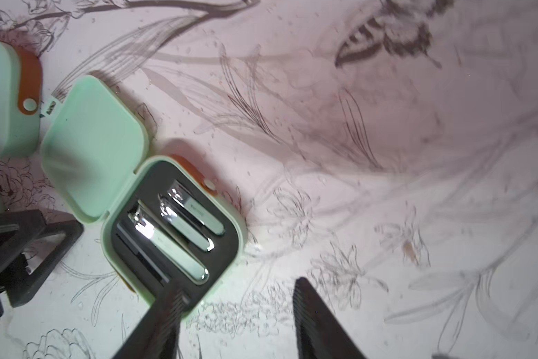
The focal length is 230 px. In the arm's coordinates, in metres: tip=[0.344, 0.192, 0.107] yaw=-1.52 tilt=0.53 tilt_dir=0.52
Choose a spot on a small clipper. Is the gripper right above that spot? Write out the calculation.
Small clipper: pixel (177, 192)
Where the gripper would land: (270, 227)
Error right in the picture: about -0.077 m
Error up in the picture: about 0.025 m
Picture right, in the arm's axes = (cos(yaw), sin(yaw)) = (cos(-1.52), sin(-1.52)) = (0.051, -0.999)
Picture up, in the arm's axes = (-sin(yaw), cos(yaw)) = (0.999, 0.051)
Move = error right * picture right + error up * picture up = -0.077 * (0.051, -0.999) + 0.025 * (0.999, 0.051) = (0.021, 0.078) m
Target = tip + move = (0.344, 0.192) + (0.021, 0.078) = (0.365, 0.270) m
Length of the move = sqrt(0.021^2 + 0.078^2) = 0.081 m
Lined up (within 0.02 m)? 0.081 >= 0.02, so no
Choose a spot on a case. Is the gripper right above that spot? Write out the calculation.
Case: pixel (96, 163)
Where the gripper would land: (270, 227)
Error right in the picture: about -0.171 m
Error up in the picture: about 0.048 m
Picture right, in the arm's axes = (cos(yaw), sin(yaw)) = (cos(-1.52), sin(-1.52)) = (0.051, -0.999)
Picture up, in the arm's axes = (-sin(yaw), cos(yaw)) = (0.999, 0.051)
Move = error right * picture right + error up * picture up = -0.171 * (0.051, -0.999) + 0.048 * (0.999, 0.051) = (0.039, 0.173) m
Target = tip + move = (0.344, 0.192) + (0.039, 0.173) = (0.383, 0.365) m
Length of the move = sqrt(0.039^2 + 0.173^2) = 0.177 m
Lined up (within 0.02 m)? 0.177 >= 0.02, so no
